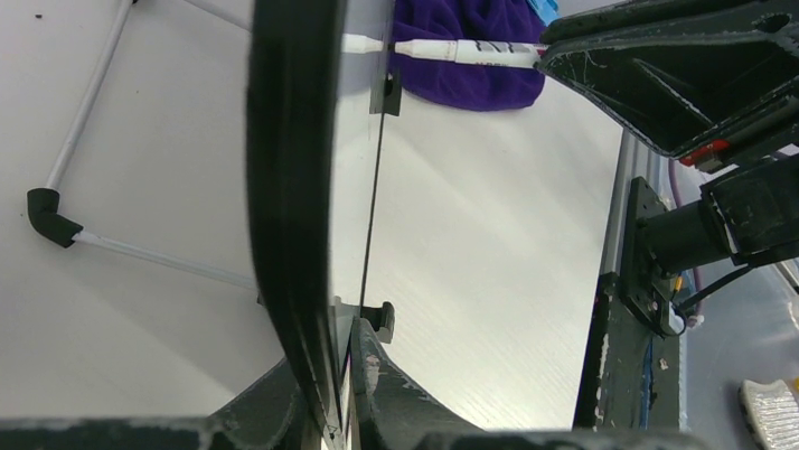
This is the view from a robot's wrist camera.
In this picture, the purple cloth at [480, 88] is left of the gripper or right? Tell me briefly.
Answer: Confirmed: right.
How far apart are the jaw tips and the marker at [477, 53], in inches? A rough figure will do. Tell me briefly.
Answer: About 6 inches straight-line.
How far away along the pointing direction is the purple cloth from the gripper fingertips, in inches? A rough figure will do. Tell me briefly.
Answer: Something like 12 inches.
